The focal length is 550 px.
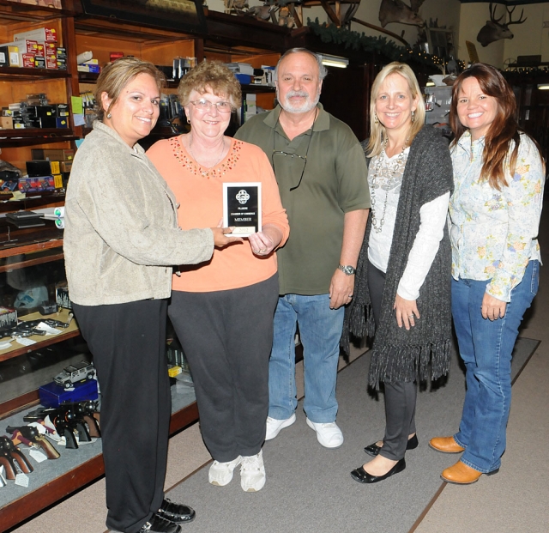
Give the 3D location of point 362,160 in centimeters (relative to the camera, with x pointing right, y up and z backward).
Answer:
(36, 44, -226)

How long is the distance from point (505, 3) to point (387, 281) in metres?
11.8

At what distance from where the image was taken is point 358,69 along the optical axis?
546 cm

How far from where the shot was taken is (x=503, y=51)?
478 inches

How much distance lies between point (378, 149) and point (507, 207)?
1.83 feet

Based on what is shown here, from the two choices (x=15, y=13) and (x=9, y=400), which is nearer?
(x=9, y=400)

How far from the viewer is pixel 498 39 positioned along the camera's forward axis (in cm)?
1110

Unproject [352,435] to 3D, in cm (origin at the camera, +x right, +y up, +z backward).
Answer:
(40, -86, -278)

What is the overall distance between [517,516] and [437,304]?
92 centimetres

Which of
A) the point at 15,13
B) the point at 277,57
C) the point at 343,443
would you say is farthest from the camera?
the point at 277,57

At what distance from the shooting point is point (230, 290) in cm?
207

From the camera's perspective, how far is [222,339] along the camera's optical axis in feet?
7.09

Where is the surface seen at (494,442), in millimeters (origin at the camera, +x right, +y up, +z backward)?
(929, -743, -2305)

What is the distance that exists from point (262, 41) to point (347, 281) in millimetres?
2718

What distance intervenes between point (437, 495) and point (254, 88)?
3414 millimetres

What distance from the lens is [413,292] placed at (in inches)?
81.6

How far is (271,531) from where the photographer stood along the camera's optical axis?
2100 millimetres

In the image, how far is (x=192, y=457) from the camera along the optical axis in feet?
8.55

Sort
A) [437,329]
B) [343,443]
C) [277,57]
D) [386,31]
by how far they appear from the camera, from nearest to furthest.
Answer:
[437,329] < [343,443] < [277,57] < [386,31]

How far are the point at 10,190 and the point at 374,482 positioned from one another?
2.74 meters

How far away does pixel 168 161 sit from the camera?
6.61 ft

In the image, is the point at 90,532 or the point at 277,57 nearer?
the point at 90,532
